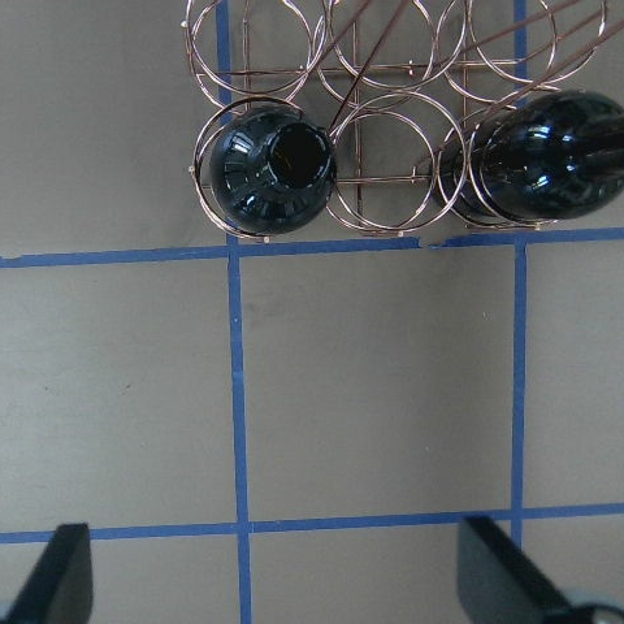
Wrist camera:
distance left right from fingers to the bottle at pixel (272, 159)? right: 0.6 cm
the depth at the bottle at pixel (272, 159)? 23.6 cm
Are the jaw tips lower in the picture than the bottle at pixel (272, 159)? yes
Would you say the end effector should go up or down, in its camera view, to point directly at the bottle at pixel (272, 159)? up
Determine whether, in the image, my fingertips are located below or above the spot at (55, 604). above
